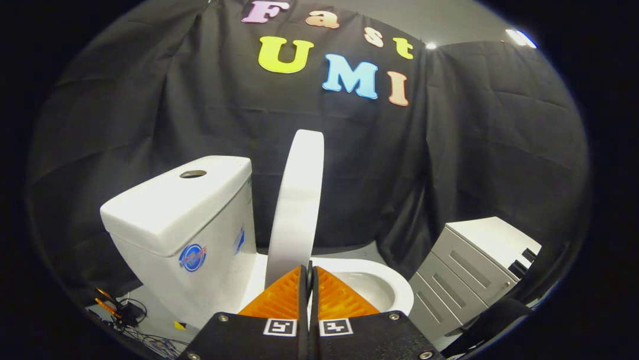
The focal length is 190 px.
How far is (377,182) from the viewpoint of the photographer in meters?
1.31

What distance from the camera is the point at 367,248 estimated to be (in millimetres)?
1487

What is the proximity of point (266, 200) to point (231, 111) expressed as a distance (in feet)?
2.06

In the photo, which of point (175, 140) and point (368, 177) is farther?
point (368, 177)

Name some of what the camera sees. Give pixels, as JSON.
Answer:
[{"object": "toilet lid", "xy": [297, 204]}, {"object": "tank", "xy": [183, 204]}]

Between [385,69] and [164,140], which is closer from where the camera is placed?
[164,140]

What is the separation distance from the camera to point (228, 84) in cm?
82.9

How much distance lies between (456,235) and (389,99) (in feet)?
3.54

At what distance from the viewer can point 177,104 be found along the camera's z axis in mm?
747

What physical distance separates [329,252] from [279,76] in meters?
1.46

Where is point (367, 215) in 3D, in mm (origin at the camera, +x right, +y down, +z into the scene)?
(365, 303, 1389)

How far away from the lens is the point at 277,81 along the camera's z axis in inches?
36.11

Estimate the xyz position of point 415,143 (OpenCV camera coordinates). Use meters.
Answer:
(0.731, -0.316, 1.284)

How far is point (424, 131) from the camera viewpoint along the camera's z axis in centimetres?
123.7

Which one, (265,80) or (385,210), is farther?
(385,210)

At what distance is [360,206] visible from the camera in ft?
4.38

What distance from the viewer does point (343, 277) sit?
18.27 inches

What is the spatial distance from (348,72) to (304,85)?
12.62 inches
